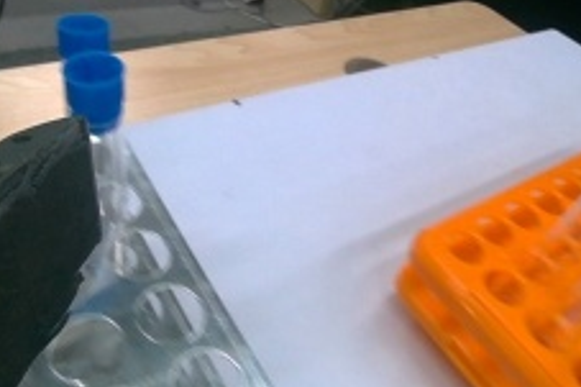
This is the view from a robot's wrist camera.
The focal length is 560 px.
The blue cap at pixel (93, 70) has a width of 0.013 m.
